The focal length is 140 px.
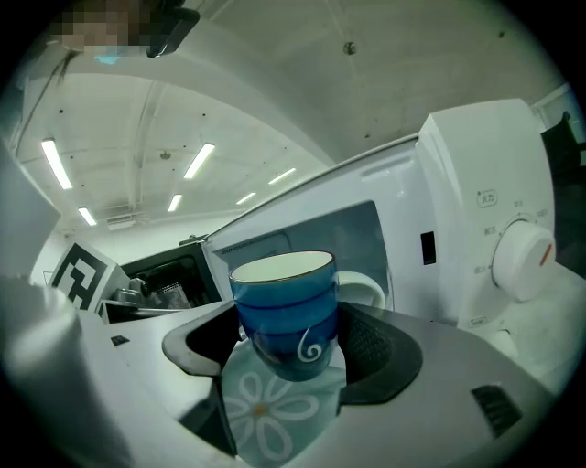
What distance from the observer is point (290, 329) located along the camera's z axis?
0.241 ft

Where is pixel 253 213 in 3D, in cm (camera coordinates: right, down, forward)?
(-4.5, -2.5, 15.7)

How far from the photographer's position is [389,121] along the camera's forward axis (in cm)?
264.4

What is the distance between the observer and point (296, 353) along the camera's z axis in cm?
7.4

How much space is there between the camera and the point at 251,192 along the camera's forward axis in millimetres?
5499

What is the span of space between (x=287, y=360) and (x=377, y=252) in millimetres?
335

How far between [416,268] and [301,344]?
0.10m

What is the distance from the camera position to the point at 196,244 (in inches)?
9.53

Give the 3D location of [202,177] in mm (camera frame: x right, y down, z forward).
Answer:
(-2755, -1764, 3685)

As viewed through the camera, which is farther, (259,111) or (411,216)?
(259,111)

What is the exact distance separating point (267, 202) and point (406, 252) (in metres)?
0.13

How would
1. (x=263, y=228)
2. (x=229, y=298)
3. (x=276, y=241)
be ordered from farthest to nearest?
(x=276, y=241), (x=229, y=298), (x=263, y=228)

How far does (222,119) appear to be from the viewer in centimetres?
216.9

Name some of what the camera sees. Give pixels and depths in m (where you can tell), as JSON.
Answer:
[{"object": "blue cup", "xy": [283, 316], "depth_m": 0.073}, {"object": "dial", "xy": [524, 260]}, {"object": "pale teal cloth", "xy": [275, 417]}, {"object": "microwave", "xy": [476, 174]}]

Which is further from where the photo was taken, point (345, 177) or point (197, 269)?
point (197, 269)

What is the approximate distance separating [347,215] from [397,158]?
277 millimetres

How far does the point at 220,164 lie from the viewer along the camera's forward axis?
11.417ft

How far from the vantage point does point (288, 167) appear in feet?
16.12
